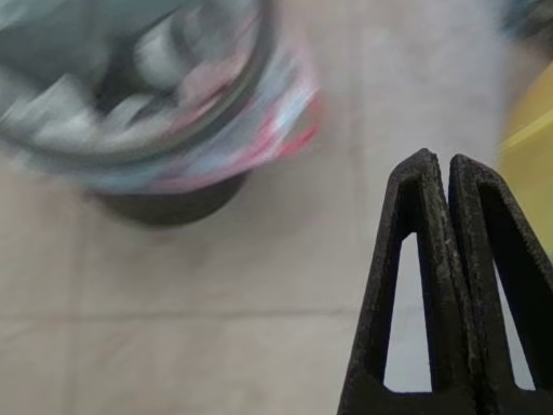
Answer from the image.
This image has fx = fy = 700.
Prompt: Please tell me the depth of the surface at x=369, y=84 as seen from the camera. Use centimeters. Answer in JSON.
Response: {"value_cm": 80.9}

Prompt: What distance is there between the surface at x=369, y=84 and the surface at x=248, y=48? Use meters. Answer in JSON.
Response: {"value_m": 0.297}

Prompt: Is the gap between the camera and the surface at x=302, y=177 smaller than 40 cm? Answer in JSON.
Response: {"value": false}

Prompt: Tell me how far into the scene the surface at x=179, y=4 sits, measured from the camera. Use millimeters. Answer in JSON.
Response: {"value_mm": 630}

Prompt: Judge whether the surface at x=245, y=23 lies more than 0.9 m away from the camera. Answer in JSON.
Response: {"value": false}

